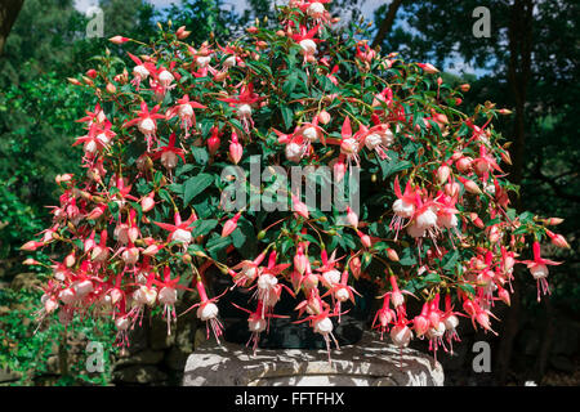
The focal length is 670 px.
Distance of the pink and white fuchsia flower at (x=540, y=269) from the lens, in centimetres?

It's 82.4 cm away.

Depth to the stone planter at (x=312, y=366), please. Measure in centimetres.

Maybe 85.9 cm.

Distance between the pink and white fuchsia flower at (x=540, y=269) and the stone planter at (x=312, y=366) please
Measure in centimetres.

My estimate is 30.7 cm.

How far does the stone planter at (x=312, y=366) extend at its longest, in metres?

around 0.331 m

